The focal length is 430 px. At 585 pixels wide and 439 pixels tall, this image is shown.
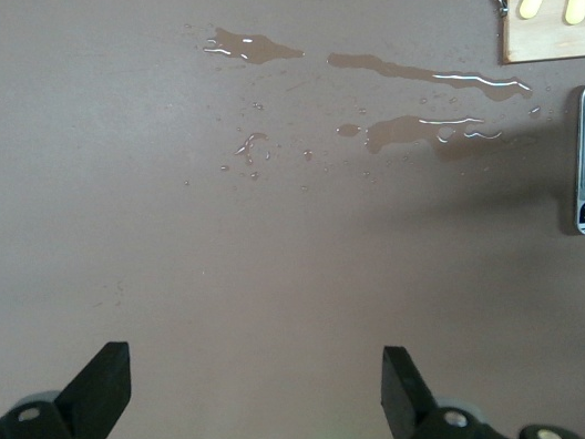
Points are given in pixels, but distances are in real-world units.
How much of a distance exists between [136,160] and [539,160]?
0.555 m

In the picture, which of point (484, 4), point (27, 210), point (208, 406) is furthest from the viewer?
point (208, 406)

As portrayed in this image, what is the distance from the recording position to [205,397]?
676 millimetres

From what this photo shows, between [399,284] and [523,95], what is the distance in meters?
0.307

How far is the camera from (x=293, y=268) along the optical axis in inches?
24.68

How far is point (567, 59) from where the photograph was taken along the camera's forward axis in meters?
0.558

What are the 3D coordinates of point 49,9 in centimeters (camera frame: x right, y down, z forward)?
(-32.0, -27.6, 54.5)

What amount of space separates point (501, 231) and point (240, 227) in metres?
0.370

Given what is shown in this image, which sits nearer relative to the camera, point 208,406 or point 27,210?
point 27,210

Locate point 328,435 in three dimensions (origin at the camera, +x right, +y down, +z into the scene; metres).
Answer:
(0.057, 0.342, 0.689)

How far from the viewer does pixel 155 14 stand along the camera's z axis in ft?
1.796

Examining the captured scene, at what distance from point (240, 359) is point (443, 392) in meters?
0.317

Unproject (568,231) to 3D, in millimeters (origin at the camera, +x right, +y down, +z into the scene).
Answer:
(391, 16, 613)

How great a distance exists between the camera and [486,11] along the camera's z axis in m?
0.546

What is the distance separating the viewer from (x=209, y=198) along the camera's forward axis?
604mm

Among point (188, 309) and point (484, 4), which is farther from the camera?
point (188, 309)

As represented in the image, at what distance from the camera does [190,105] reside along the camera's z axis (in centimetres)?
57.5

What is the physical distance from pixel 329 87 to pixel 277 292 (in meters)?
0.299

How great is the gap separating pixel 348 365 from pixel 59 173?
0.508 meters

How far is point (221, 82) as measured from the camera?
56.8 cm

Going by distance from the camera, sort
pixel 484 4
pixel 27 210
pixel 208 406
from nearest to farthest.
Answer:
pixel 484 4 < pixel 27 210 < pixel 208 406

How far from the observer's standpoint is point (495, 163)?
591 millimetres
